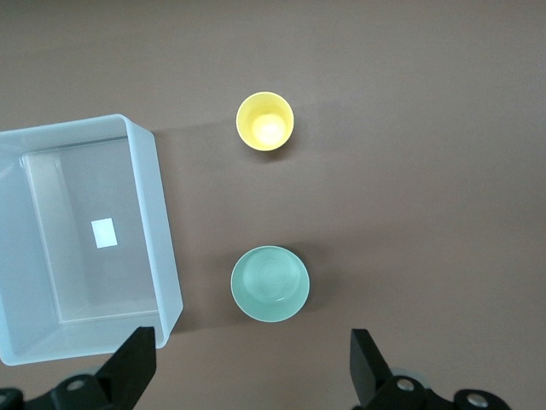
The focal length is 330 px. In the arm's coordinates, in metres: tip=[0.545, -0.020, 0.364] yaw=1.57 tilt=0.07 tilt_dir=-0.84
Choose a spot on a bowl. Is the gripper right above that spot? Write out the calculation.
Bowl: at (270, 284)
Going straight down, the gripper lands at: (280, 216)
Gap right in the image ≈ -0.018 m
Gap up in the image ≈ -0.113 m
Image right, in the arm's axes = (cos(yaw), sin(yaw)) = (cos(1.57), sin(1.57)) = (0.001, 1.000)
Image up, in the arm's axes = (-sin(yaw), cos(yaw)) = (-1.000, 0.001)
Move = gap right * image right + gap up * image up = -0.018 * (0.001, 1.000) + (-0.113) * (-1.000, 0.001) = (0.113, -0.018) m
Goal = tip + move = (0.545, -0.020) + (0.113, -0.018) = (0.658, -0.038) m
Length of the move = sqrt(0.113^2 + (-0.018)^2) = 0.114 m
Lined up (within 0.02 m)? 0.114 >= 0.02, so no
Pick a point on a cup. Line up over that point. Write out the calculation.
Cup: at (265, 122)
Going straight down, the gripper lands at: (280, 216)
Gap right in the image ≈ -0.020 m
Gap up in the image ≈ 0.147 m
Image right, in the arm's axes = (cos(yaw), sin(yaw)) = (cos(1.57), sin(1.57)) = (0.001, 1.000)
Image up, in the arm's axes = (-sin(yaw), cos(yaw)) = (-1.000, 0.001)
Move = gap right * image right + gap up * image up = -0.020 * (0.001, 1.000) + 0.147 * (-1.000, 0.001) = (-0.147, -0.020) m
Goal = tip + move = (0.545, -0.020) + (-0.147, -0.020) = (0.398, -0.040) m
Length of the move = sqrt((-0.147)^2 + (-0.020)^2) = 0.148 m
Lined up to begin with (within 0.02 m)? 0.148 >= 0.02, so no
